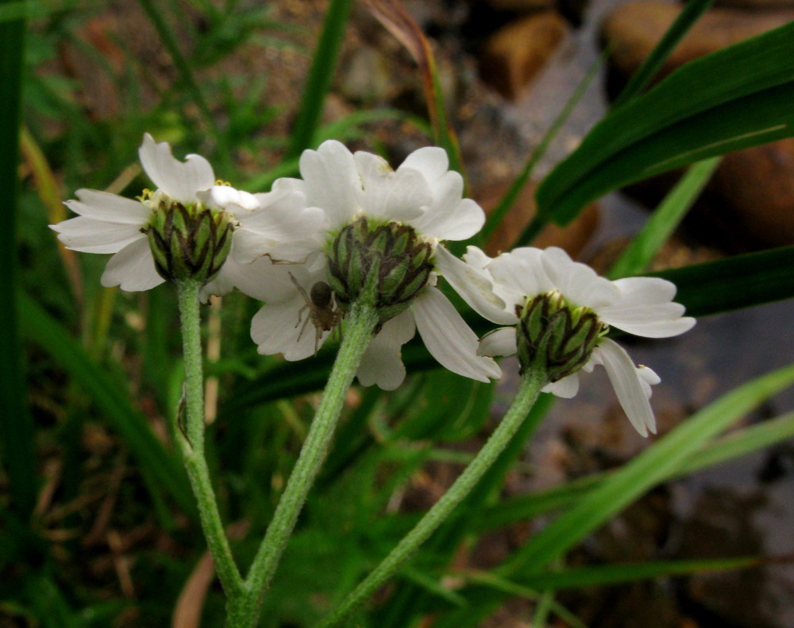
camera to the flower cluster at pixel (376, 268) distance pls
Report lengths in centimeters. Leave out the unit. 7.4
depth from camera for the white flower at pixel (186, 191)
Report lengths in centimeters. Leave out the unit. 7.7
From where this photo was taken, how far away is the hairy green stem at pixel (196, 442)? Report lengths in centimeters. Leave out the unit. 7.1
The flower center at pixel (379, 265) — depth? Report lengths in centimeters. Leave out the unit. 7.4
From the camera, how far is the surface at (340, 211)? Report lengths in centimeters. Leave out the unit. 7.5
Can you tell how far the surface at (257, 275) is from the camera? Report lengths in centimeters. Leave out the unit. 7.7
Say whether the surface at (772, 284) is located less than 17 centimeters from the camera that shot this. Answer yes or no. Yes.
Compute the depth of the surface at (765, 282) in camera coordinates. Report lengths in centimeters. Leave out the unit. 8.7
